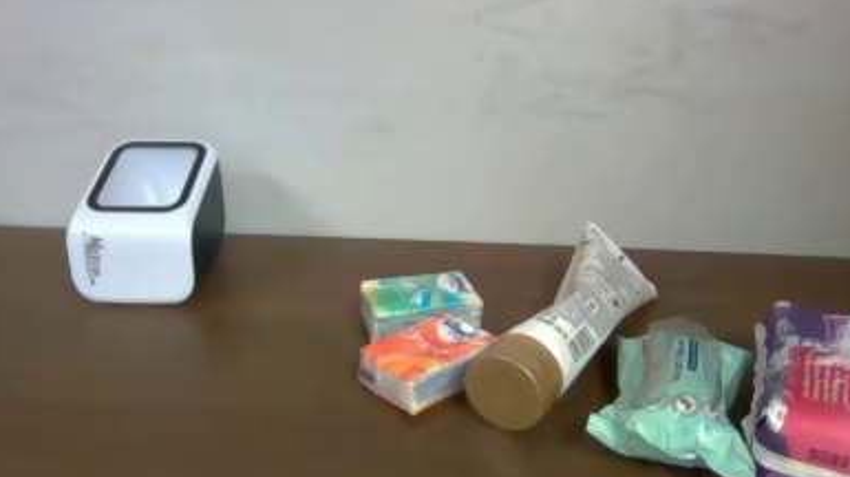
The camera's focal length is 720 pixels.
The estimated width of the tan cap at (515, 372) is 5 centimeters.
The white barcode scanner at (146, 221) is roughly 11 centimeters across.
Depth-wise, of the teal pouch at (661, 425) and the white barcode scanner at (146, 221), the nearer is the teal pouch.
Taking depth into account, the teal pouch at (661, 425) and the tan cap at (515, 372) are 8 centimeters apart.
